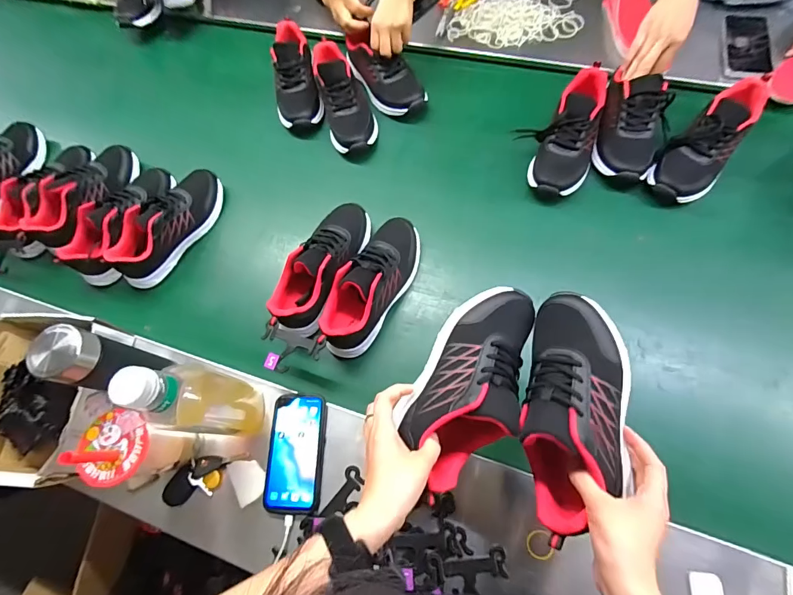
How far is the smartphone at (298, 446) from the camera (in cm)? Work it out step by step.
Edge pixels: (302, 394), (289, 515)
Real span parallel to the image plane ≈ 17.9 cm
Apparent span = √((302 − 289)² + (515 − 394)²) = 122 px
Focal length ≈ 390 px
Depth = focal length × real span / apparent span = 390 × 17.9 / 122 = 57.2 cm
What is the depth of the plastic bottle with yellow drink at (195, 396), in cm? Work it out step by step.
Edge pixels: (107, 391), (264, 405)
Real span parallel to the image plane ≈ 20.5 cm
Apparent span = √((264 − 107)² + (405 − 391)²) = 158 px
Depth = focal length × real span / apparent span = 390 × 20.5 / 158 = 50.6 cm
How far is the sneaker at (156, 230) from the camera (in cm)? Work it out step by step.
Edge pixels: (213, 172), (120, 272)
Real span parallel to the image plane ≈ 25.7 cm
Apparent span = √((213 − 120)² + (272 − 172)²) = 137 px
Depth = focal length × real span / apparent span = 390 × 25.7 / 137 = 73.2 cm
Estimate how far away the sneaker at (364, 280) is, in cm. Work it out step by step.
Edge pixels: (411, 221), (328, 349)
Real span parallel to the image plane ≈ 25.4 cm
Apparent span = √((411 − 328)² + (349 − 221)²) = 153 px
Depth = focal length × real span / apparent span = 390 × 25.4 / 153 = 64.7 cm
